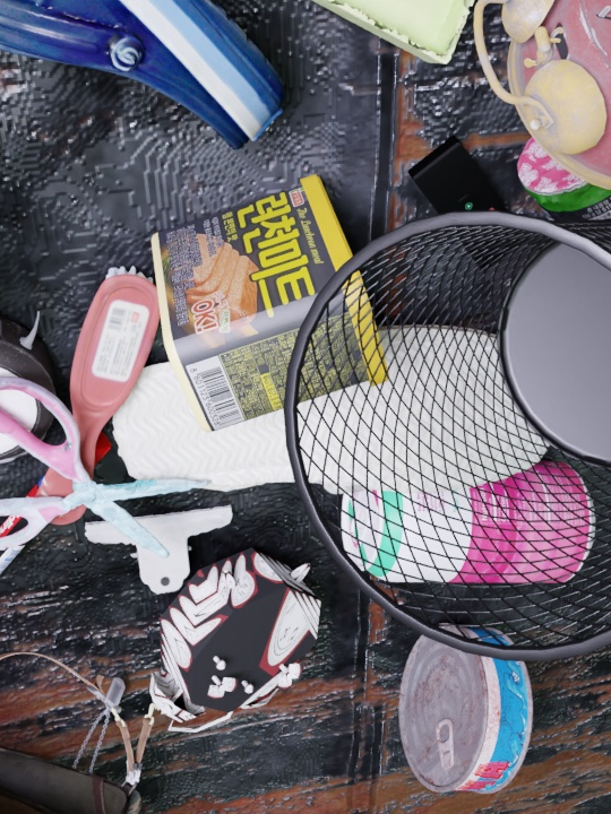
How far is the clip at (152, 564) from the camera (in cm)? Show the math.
Opposite edges: (84, 534), (232, 517)
Real size across the view ≈ 10.5 cm
Size in the image = √((232 − 84)² + (534 − 517)²) = 149 px
Focal length ≈ 1040 px
Distance = focal length × real size / size in the image = 1040 × 10.5 / 149 = 73.3 cm
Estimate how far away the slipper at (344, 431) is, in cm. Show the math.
Opposite edges: (114, 437), (542, 439)
Real size across the view ≈ 26.9 cm
Size in the image = √((542 − 114)² + (439 − 437)²) = 428 px
Distance = focal length × real size / size in the image = 1040 × 26.9 / 428 = 65.4 cm
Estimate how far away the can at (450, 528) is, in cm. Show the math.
Opposite edges: (340, 522), (593, 522)
Real size across the view ≈ 17.9 cm
Size in the image = 593 − 340 = 253 px
Distance = focal length × real size / size in the image = 1040 × 17.9 / 253 = 73.6 cm
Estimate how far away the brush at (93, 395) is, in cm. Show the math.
Opposite edges: (139, 273), (59, 496)
Real size across the view ≈ 14.2 cm
Size in the image = √((139 − 59)² + (496 − 273)²) = 237 px
Distance = focal length × real size / size in the image = 1040 × 14.2 / 237 = 62.3 cm
